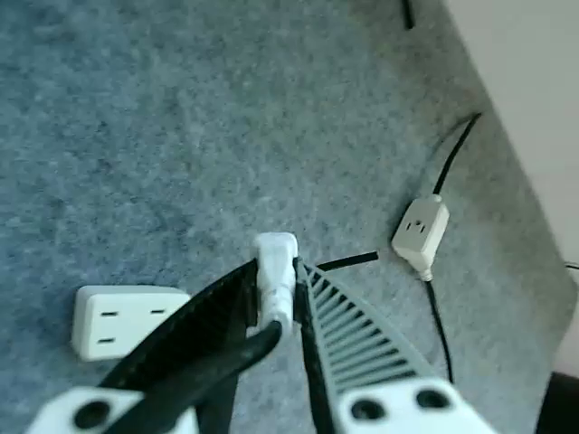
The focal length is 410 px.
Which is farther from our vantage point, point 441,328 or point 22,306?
point 441,328

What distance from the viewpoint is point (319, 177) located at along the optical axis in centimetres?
27.9

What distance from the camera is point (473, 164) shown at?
0.411 metres

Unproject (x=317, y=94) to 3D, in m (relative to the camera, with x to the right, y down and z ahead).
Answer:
(0.018, -0.083, 0.275)

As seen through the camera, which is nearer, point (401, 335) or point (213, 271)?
point (401, 335)

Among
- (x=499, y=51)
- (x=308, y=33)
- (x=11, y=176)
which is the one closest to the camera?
(x=11, y=176)

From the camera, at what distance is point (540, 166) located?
1.548 feet

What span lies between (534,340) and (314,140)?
45.2 centimetres

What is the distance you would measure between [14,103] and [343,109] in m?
0.198

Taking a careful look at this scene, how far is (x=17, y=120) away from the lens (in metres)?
0.168

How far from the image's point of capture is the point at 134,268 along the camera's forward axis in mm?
203

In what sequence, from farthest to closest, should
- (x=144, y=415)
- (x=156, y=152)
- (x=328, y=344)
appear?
1. (x=156, y=152)
2. (x=328, y=344)
3. (x=144, y=415)

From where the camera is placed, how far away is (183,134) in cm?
21.5

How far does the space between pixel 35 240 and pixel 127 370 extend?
0.399ft

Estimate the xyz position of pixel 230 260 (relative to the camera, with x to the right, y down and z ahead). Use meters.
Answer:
(-0.035, 0.025, 0.237)

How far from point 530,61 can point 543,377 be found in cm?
43.6

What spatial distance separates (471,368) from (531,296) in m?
0.159

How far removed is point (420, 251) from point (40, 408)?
25.4cm

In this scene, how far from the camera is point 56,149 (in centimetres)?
17.8

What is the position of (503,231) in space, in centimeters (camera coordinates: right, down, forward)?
(23.8, 1.6, 45.8)

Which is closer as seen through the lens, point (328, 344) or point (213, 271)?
point (328, 344)

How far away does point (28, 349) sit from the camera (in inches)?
6.97

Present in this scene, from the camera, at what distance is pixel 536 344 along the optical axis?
54.1 cm
